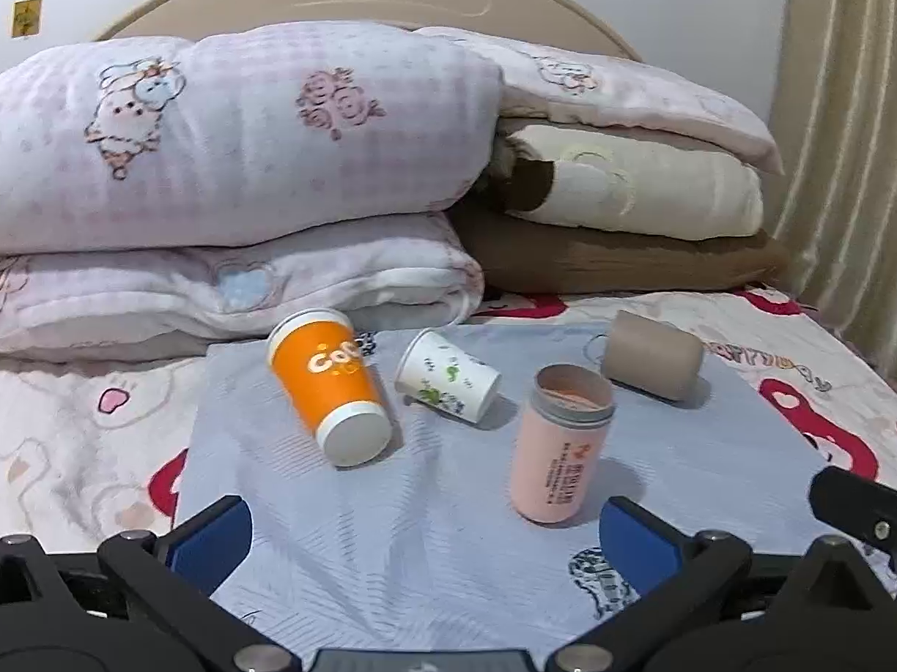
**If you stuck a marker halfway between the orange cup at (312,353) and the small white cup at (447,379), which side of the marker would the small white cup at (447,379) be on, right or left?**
Right

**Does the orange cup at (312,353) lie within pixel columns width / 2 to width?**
No

